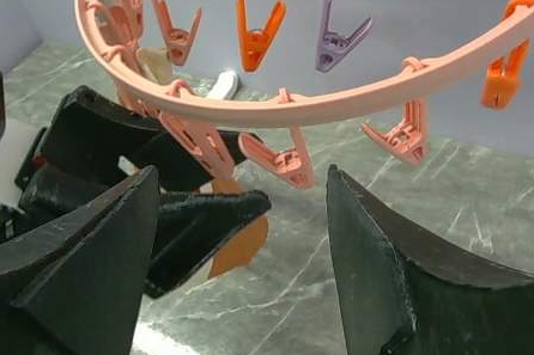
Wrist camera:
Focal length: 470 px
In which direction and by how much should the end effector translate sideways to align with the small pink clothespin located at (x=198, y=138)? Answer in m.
Left: 0.031 m
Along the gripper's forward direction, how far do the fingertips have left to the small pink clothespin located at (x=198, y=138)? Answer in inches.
3.7 in
